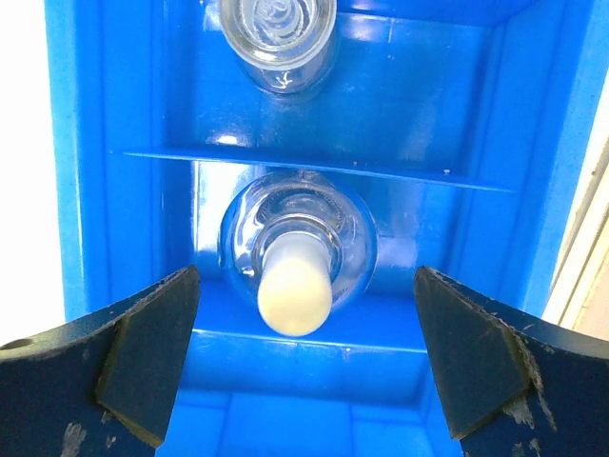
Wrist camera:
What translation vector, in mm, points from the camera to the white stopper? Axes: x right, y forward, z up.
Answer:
-5, 128, -21
